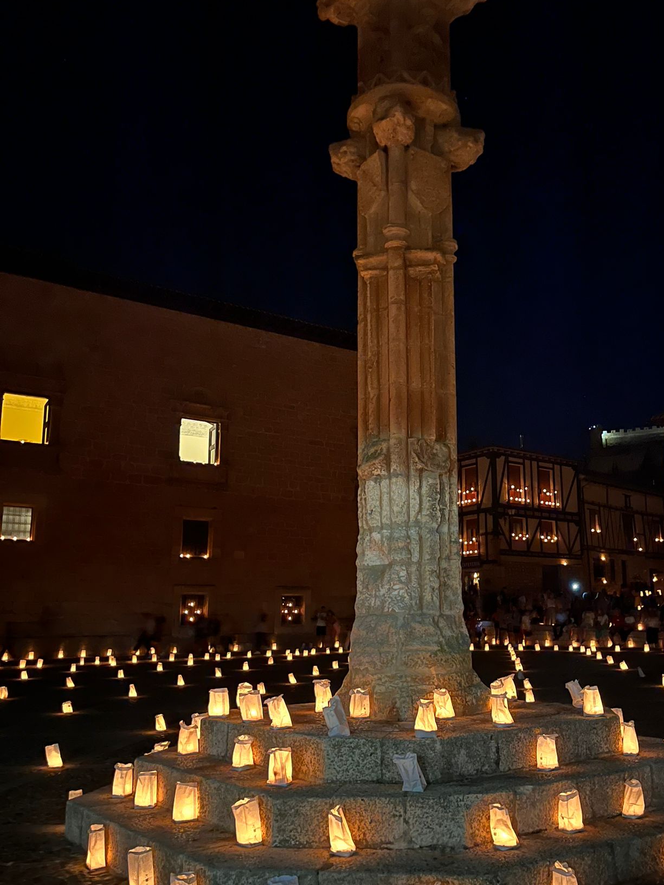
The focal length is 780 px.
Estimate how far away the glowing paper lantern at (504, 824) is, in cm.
405.5
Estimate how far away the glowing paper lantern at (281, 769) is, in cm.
456.2
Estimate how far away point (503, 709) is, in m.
5.316
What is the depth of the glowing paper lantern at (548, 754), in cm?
484.0
